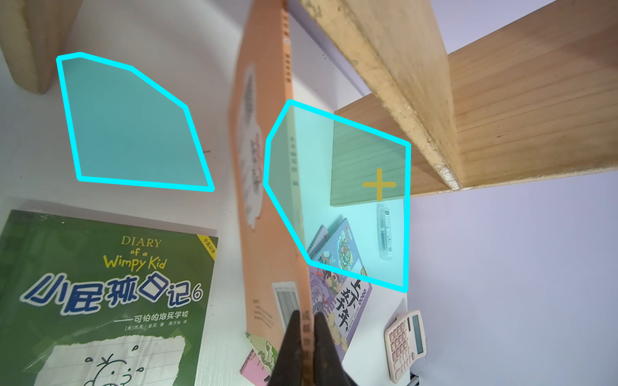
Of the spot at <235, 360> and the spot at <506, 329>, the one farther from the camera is the spot at <506, 329>.
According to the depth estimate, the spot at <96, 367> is 17cm from the camera.
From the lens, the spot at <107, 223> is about 18cm away.
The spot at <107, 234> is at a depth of 18cm.
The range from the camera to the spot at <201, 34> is 27cm.
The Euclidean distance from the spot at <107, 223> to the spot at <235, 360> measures 19cm.
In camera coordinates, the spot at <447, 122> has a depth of 26cm.
